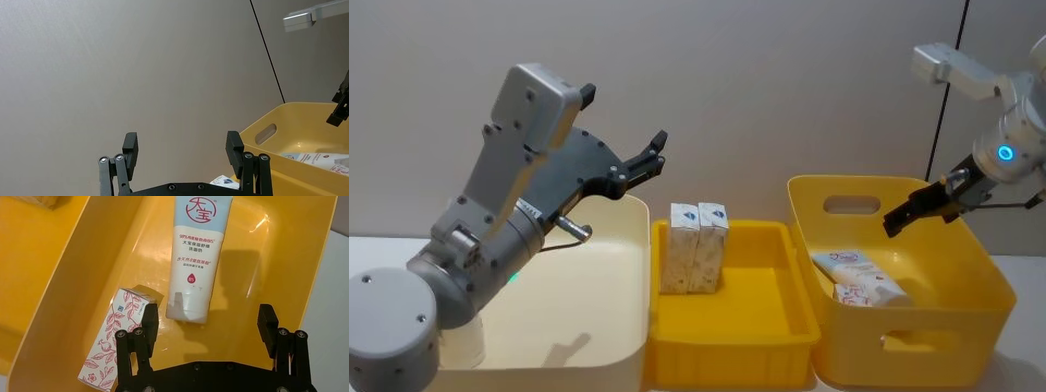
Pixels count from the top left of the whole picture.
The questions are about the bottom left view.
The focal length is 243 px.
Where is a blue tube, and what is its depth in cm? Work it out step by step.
Position in the image: (196, 251)
Edges: (172, 251), (218, 258)
Span in pixels = √((218 − 172)² + (258 − 251)²) = 47 px
Physical span ≈ 5.0 cm
Distance = focal length × physical span / span in pixels = 243 × 5.0 / 47 = 25.9 cm
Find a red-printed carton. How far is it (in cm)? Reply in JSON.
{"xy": [103, 352], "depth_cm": 23.0}
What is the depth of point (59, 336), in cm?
23.6
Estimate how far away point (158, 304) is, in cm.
31.5
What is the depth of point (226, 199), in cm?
24.3
